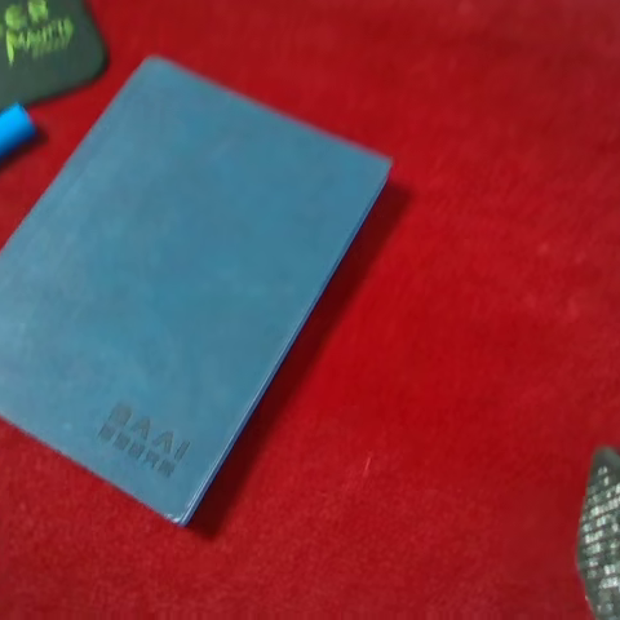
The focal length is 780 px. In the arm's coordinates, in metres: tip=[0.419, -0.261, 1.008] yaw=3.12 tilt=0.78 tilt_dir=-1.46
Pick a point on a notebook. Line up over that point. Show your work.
Notebook: at (127, 332)
Where the gripper would land: (318, 585)
Gap right in the picture ≈ -0.090 m
Gap up in the picture ≈ 0.117 m
Picture right, in the arm's axes = (cos(yaw), sin(yaw)) = (cos(3.12), sin(3.12)) = (-1.000, 0.022)
Picture up, in the arm's axes = (-sin(yaw), cos(yaw)) = (-0.022, -1.000)
Move = gap right * picture right + gap up * picture up = -0.090 * (-1.000, 0.022) + 0.117 * (-0.022, -1.000) = (0.087, -0.119) m
New position = tip + move = (0.419, -0.261) + (0.087, -0.119) = (0.506, -0.380) m
Length of the move = sqrt(0.087^2 + (-0.119)^2) = 0.147 m
Lined up already (within 0.02 m)? 0.147 >= 0.02, so no
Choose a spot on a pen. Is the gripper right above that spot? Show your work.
Pen: at (12, 128)
Where the gripper would land: (318, 585)
Gap right in the picture ≈ -0.159 m
Gap up in the picture ≈ 0.239 m
Picture right, in the arm's axes = (cos(yaw), sin(yaw)) = (cos(3.12), sin(3.12)) = (-1.000, 0.022)
Picture up, in the arm's axes = (-sin(yaw), cos(yaw)) = (-0.022, -1.000)
Move = gap right * picture right + gap up * picture up = -0.159 * (-1.000, 0.022) + 0.239 * (-0.022, -1.000) = (0.154, -0.242) m
New position = tip + move = (0.419, -0.261) + (0.154, -0.242) = (0.573, -0.503) m
Length of the move = sqrt(0.154^2 + (-0.242)^2) = 0.287 m
Lined up (within 0.02 m)? 0.287 >= 0.02, so no
